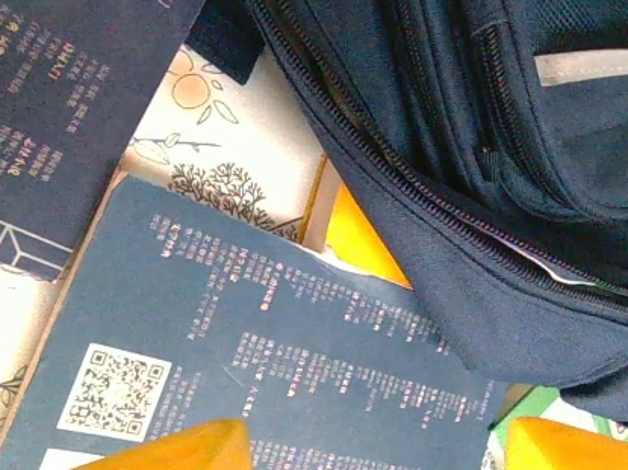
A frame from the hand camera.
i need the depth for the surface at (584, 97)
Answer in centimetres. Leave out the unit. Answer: 19.0
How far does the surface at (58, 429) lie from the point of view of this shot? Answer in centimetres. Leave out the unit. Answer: 17.0
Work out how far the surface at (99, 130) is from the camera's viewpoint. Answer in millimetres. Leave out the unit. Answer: 176
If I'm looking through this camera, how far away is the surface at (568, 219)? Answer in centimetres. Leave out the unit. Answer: 19.4
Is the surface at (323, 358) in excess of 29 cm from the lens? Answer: no
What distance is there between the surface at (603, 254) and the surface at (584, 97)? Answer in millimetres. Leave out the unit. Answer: 56
